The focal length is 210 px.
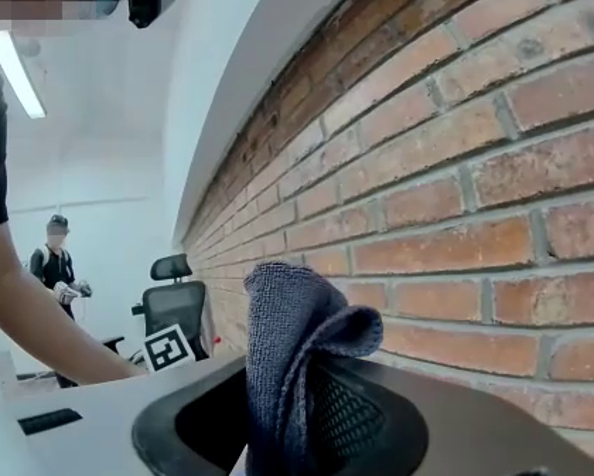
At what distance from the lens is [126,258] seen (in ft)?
6.929

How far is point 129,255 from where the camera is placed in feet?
7.019

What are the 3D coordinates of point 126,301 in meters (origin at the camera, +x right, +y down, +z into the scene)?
(-1.996, 0.733, 2.016)

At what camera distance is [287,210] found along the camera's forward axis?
0.472 meters

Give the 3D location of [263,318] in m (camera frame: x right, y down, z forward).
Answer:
(-0.012, 0.030, 0.076)

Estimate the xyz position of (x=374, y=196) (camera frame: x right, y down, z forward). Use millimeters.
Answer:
(109, -59, 294)

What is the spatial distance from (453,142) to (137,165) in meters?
3.216

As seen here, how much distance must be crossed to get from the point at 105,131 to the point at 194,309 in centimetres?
272.1

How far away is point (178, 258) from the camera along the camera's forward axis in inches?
55.78

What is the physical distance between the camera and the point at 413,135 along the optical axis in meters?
0.235

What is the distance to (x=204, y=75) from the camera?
1.545 ft

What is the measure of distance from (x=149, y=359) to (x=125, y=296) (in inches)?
102.26

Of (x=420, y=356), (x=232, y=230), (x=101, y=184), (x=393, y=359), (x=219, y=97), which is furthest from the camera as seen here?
(x=101, y=184)

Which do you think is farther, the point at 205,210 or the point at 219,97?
the point at 205,210

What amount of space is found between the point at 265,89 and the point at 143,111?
2641 millimetres

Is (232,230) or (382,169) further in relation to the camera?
(232,230)

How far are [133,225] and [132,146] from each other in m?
1.109

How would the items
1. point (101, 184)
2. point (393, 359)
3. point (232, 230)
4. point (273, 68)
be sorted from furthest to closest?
point (101, 184) > point (232, 230) > point (273, 68) > point (393, 359)

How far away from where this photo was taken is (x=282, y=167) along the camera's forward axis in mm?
478

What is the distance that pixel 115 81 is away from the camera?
4.842ft

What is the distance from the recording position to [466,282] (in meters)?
0.200

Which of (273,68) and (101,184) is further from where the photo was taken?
(101,184)

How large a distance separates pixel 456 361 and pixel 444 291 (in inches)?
3.50
